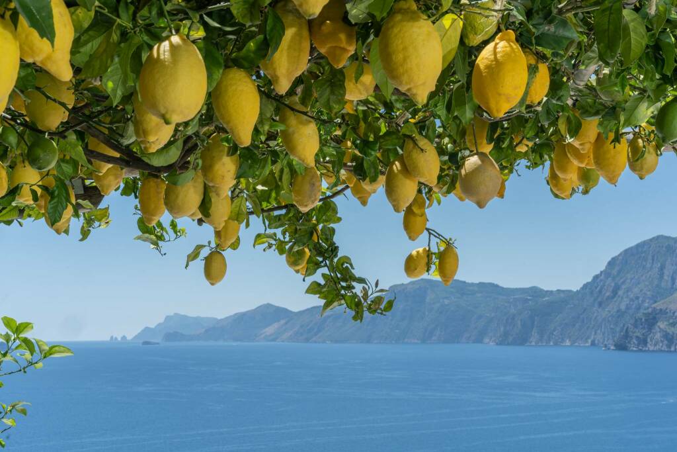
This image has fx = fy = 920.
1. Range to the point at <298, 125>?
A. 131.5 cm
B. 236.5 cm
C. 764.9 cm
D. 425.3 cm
A
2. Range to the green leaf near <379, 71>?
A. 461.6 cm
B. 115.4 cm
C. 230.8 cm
B
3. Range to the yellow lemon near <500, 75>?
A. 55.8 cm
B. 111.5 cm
B
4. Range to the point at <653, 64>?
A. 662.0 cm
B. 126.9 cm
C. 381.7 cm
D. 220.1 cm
B
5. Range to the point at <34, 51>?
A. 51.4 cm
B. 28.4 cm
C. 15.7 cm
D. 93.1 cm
D
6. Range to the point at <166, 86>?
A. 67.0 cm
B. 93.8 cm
B
